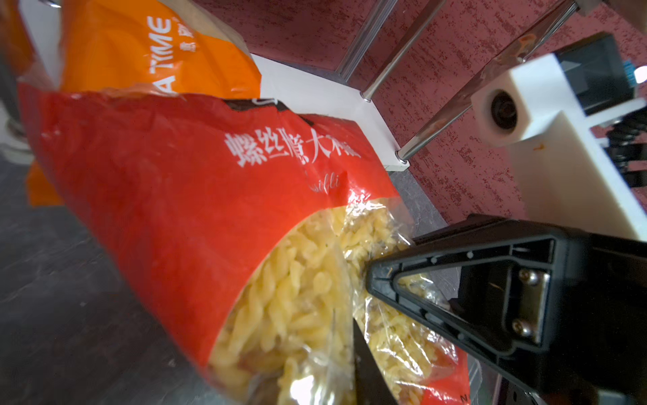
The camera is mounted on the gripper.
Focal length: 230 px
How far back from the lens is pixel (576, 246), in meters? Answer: 0.091 meters
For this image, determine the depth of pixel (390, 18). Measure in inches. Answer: 23.8 inches
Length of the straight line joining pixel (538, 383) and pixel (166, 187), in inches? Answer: 6.1 inches
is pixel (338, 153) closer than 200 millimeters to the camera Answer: Yes
